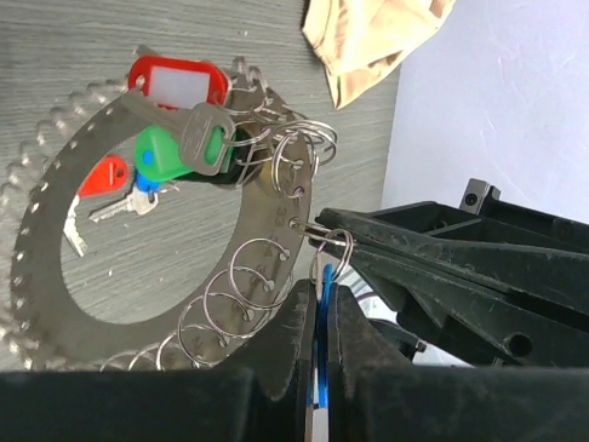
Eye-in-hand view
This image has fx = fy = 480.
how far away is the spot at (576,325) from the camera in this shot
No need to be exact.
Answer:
around 16 centimeters
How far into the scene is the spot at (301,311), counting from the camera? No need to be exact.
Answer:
around 11 centimeters
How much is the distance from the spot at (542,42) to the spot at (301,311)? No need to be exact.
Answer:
around 69 centimeters
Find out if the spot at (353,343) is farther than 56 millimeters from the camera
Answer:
yes
